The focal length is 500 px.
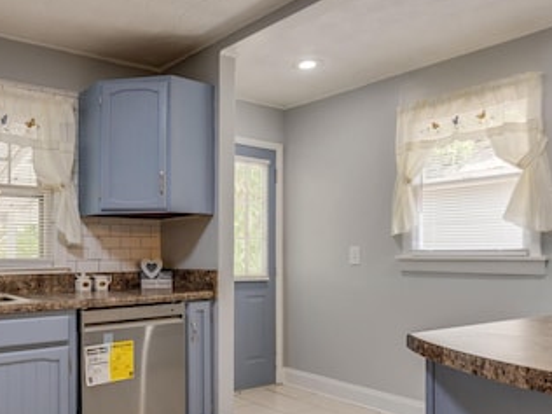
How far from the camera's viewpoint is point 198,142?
3.07 meters

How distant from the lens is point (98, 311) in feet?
8.05

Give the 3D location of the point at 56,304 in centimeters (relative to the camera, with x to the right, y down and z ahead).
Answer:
(-107, 48, 228)

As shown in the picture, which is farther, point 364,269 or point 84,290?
point 364,269

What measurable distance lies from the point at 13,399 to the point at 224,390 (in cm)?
130

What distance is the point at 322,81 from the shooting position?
3976 mm

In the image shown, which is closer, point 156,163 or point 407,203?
point 156,163

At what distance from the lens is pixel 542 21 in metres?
3.20

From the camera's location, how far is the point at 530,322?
60.5 inches

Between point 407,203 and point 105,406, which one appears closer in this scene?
point 105,406

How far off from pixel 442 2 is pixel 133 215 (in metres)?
2.06

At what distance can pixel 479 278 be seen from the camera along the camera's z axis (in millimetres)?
3398

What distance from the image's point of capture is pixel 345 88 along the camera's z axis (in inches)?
164

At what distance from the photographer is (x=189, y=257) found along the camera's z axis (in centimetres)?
322

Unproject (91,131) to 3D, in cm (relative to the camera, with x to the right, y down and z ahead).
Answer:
(-113, -46, 295)

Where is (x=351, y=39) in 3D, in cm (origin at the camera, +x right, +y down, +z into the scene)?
(41, -99, 325)

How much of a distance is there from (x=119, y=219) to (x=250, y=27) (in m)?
1.42

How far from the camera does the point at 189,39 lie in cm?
313

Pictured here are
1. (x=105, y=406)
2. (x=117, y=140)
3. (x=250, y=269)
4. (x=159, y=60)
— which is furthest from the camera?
(x=250, y=269)

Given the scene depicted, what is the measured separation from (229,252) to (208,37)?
131 centimetres

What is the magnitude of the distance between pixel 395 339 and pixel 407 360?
0.16 metres

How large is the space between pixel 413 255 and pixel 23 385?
264 cm

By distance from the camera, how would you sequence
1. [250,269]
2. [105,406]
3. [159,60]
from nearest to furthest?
1. [105,406]
2. [159,60]
3. [250,269]
